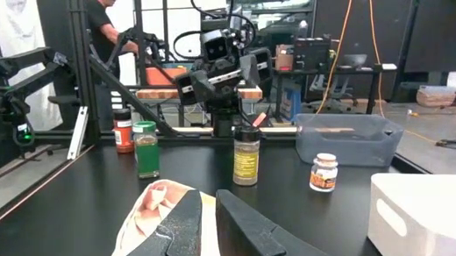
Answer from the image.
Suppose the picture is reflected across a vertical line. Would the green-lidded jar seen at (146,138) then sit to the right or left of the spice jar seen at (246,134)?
Right.
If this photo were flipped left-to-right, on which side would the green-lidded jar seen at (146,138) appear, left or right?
Right.
